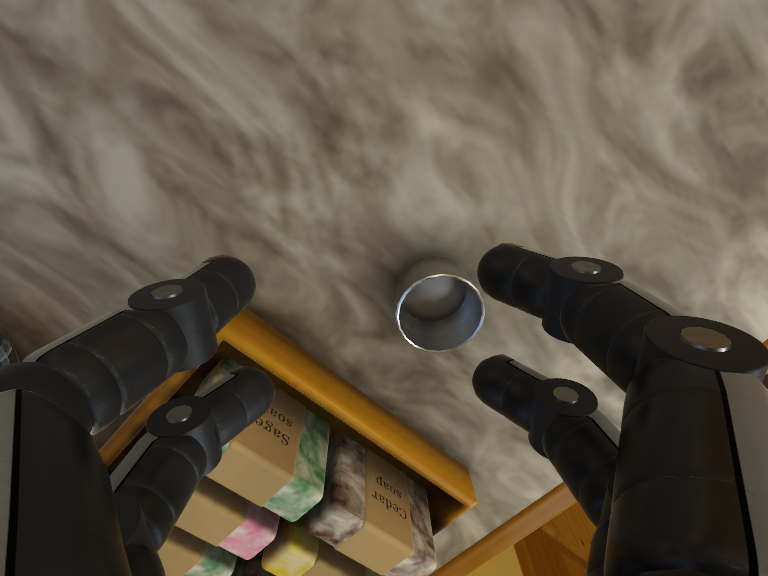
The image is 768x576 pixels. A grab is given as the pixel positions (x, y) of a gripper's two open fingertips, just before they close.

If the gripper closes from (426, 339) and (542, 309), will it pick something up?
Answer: No

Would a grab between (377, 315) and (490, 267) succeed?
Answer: Yes

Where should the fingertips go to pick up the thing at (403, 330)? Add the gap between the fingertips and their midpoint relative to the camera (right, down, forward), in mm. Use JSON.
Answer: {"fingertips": [[376, 313], [493, 277]], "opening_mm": 68, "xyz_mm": [28, 4, 253]}

